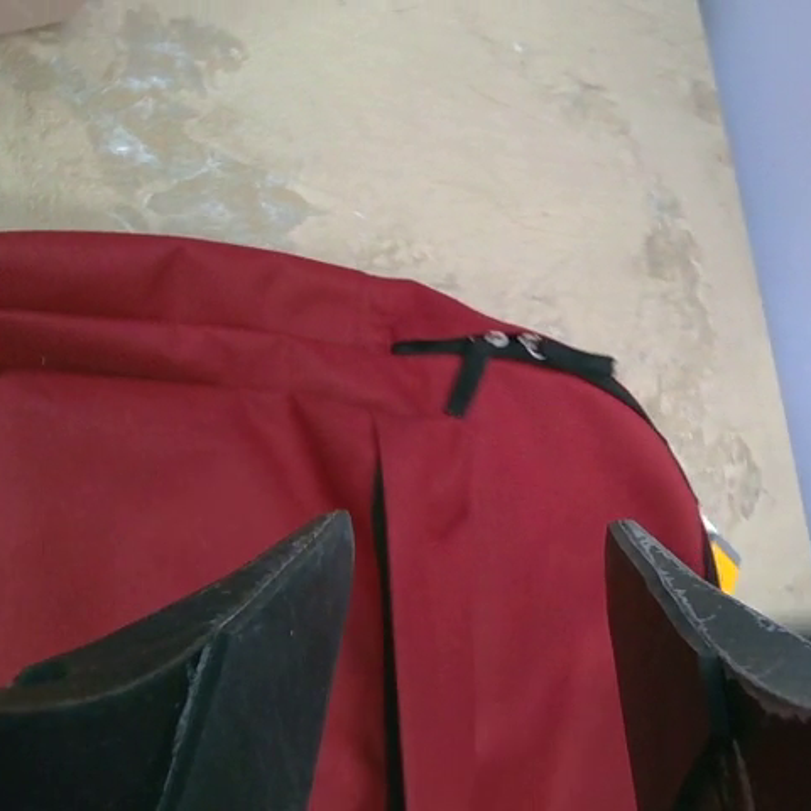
fingertip-to-bag seen at column 95, row 404 distance (inches)	6.1
